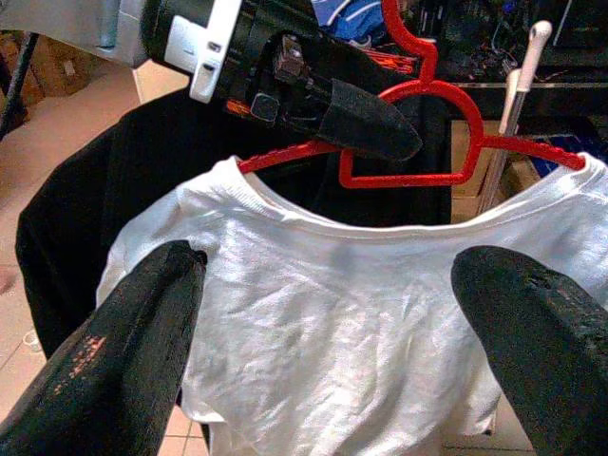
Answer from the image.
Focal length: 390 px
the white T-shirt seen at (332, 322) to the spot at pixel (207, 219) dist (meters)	0.13
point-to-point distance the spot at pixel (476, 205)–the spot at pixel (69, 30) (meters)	0.98
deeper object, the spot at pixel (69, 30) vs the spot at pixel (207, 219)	spot at pixel (207, 219)
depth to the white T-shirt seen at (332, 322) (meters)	0.29
